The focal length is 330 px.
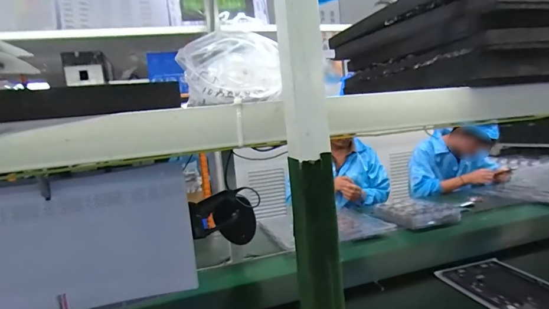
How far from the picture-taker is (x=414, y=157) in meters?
1.854

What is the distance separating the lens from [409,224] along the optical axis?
122.5 cm

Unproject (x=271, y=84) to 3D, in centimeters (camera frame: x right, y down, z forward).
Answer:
(-0.5, -10.4, 49.4)

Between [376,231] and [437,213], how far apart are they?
0.252 meters

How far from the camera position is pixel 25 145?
328 millimetres

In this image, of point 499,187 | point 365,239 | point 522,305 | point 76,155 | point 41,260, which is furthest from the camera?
point 499,187

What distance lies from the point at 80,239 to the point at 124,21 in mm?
793

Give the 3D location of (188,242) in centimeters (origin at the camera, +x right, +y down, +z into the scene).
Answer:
(-18.7, 19.1, 71.6)

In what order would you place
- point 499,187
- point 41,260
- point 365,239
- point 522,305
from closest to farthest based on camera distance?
point 41,260, point 522,305, point 365,239, point 499,187

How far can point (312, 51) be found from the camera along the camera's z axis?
370mm

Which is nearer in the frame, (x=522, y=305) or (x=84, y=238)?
(x=84, y=238)

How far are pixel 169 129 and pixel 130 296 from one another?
18.08 inches

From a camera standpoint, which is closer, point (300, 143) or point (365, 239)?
point (300, 143)

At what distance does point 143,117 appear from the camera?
0.354 meters

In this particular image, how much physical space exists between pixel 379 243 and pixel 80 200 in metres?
0.928

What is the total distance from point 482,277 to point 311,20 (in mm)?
804

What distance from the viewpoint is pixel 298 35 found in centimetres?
36.5

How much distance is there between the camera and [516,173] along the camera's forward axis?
1920mm

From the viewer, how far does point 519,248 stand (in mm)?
1042

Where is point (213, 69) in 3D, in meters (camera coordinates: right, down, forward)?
(-0.092, -0.127, 0.497)

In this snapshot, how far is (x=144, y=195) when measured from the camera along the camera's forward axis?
0.661 meters

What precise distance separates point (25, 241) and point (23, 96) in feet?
1.151

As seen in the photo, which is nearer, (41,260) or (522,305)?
(41,260)
